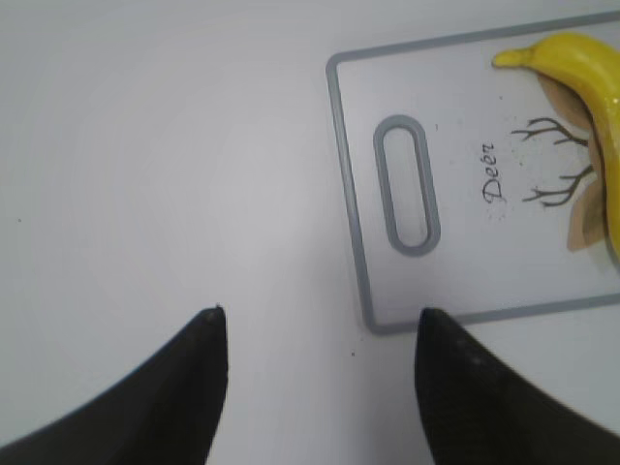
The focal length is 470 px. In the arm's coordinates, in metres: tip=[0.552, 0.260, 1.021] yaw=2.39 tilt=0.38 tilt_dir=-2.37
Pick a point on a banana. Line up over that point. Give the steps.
Banana: at (577, 60)
Going straight down, the gripper lands at: (309, 267)
Gap right in the picture ≈ 0.185 m
Gap up in the picture ≈ 0.150 m
Picture right, in the arm's axes = (cos(yaw), sin(yaw)) = (cos(2.39), sin(2.39)) = (-0.731, 0.683)
Picture up, in the arm's axes = (-sin(yaw), cos(yaw)) = (-0.683, -0.731)
Move = gap right × picture right + gap up × picture up = 0.185 × (-0.731, 0.683) + 0.150 × (-0.683, -0.731) = (-0.238, 0.017) m
Target = tip + move = (0.552, 0.260) + (-0.238, 0.017) = (0.314, 0.277) m
Length of the move = √((-0.238)² + 0.017²) = 0.239 m
Lined up to begin with (within 0.02 m)? 0.239 ≥ 0.02, so no
